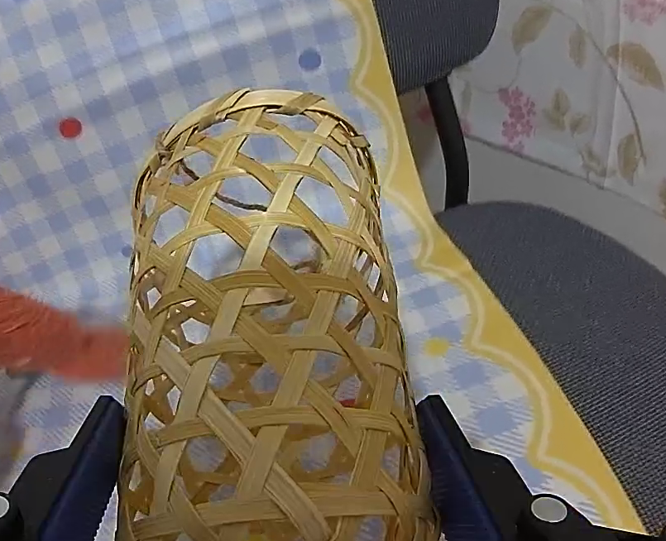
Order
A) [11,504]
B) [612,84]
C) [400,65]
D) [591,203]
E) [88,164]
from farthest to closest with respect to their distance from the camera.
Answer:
1. [591,203]
2. [612,84]
3. [400,65]
4. [88,164]
5. [11,504]

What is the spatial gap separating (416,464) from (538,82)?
1.436ft

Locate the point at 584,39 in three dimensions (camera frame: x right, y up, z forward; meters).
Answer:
(0.223, 0.197, 0.371)

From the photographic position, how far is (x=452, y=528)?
0.090 metres

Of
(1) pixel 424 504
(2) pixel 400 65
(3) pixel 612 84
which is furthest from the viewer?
(3) pixel 612 84

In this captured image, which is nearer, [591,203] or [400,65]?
[400,65]

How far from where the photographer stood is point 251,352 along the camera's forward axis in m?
0.096

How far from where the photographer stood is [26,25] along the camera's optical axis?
0.809 ft

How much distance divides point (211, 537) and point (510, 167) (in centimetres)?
51.0

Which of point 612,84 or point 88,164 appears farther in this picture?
point 612,84

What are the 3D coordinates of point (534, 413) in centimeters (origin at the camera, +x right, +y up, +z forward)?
(9.4, -6.4, 21.6)

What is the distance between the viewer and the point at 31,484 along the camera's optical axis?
7.6 cm

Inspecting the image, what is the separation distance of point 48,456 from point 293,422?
4.9 cm

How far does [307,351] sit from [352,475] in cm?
2.6

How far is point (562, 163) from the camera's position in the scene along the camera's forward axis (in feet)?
1.520

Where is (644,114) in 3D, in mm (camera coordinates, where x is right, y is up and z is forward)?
(270, 131, 362)

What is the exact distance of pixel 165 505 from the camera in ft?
0.270

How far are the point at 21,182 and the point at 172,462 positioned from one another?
0.289m

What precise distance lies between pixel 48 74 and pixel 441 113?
276 millimetres

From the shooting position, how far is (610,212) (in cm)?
44.3

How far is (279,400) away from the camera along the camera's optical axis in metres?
0.091

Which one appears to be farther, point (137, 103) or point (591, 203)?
point (591, 203)

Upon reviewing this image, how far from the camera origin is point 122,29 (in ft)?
0.880
